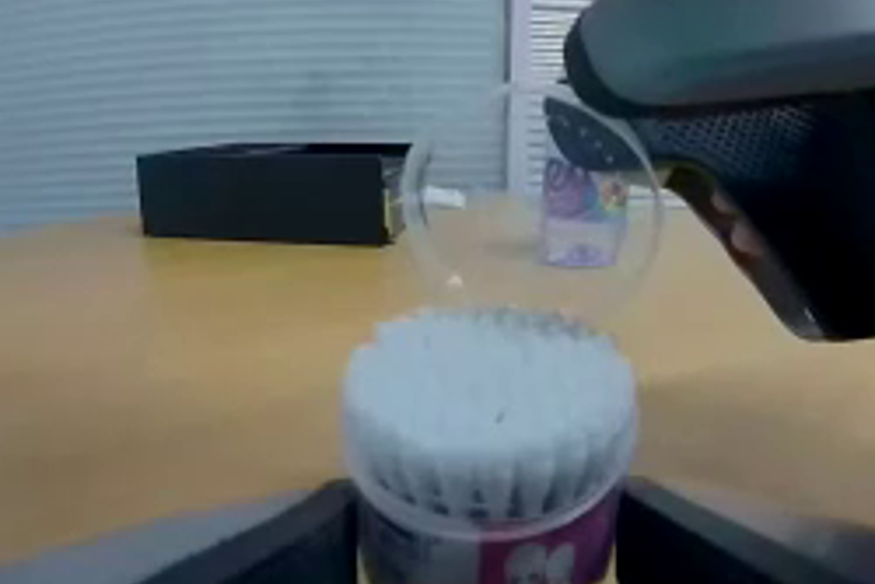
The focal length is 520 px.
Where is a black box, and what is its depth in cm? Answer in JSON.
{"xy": [215, 190], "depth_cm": 47.0}
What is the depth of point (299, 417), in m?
0.206
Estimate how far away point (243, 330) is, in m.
0.286
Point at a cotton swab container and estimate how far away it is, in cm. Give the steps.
Position in the image: (484, 407)
Edge pixels: (343, 386), (636, 419)
Size in the image = √((636 - 343)² + (419 - 386)²) = 295 px
Real size ≈ 4.8 cm
Distance from the camera = focal length · real size / size in the image = 520 · 4.8 / 295 = 8.5 cm
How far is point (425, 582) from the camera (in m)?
0.077
